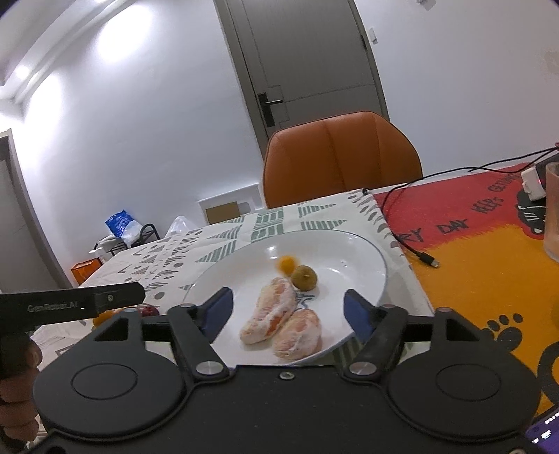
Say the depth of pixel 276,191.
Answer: 2.4 ft
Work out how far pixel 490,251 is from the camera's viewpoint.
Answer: 0.8 ft
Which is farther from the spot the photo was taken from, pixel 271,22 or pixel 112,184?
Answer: pixel 112,184
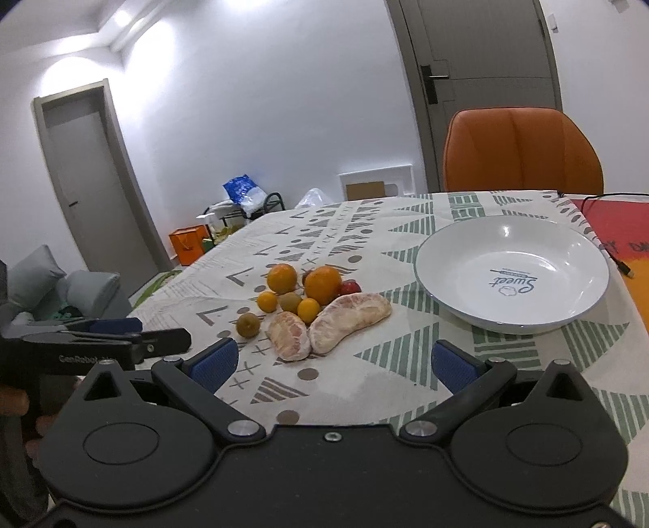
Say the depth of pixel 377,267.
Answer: 1.2 ft
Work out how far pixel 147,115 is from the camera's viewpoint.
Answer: 6.9 ft
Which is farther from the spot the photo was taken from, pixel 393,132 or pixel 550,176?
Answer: pixel 393,132
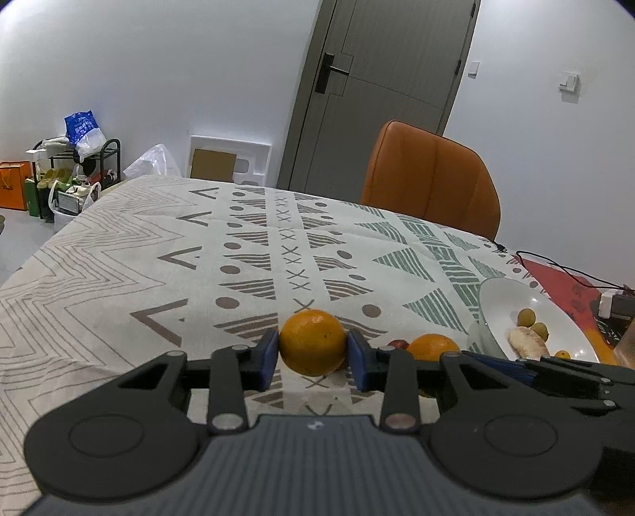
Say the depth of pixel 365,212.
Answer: 1.6 ft
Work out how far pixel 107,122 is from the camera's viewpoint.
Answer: 4.2 ft
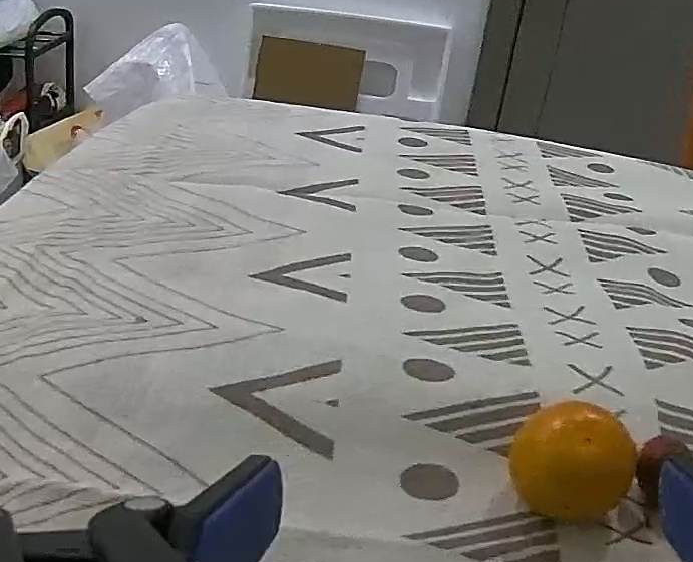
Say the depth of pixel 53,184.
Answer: 1.3 ft
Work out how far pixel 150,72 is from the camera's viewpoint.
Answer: 5.1 ft
